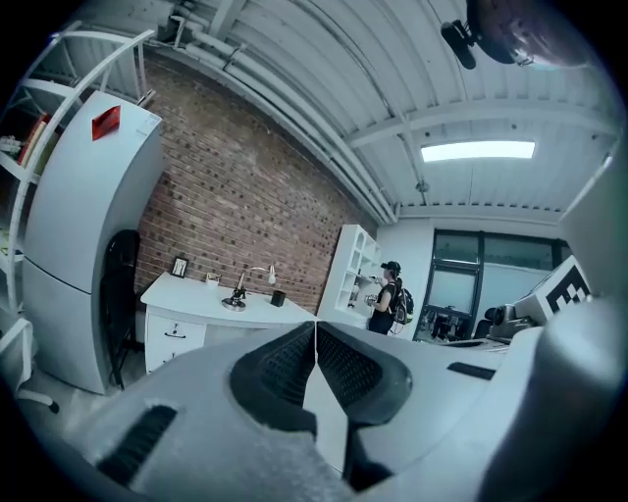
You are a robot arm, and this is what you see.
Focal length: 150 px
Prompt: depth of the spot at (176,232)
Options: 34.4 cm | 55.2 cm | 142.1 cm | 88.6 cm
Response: 88.6 cm

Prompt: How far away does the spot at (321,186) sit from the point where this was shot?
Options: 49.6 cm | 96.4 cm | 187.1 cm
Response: 187.1 cm

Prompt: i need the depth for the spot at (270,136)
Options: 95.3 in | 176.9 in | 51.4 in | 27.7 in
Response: 51.4 in

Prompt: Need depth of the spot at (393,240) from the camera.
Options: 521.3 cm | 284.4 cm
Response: 284.4 cm

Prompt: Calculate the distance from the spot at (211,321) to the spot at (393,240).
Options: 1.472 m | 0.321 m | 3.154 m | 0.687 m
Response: 3.154 m

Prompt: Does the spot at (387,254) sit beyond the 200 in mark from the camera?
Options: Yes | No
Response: No

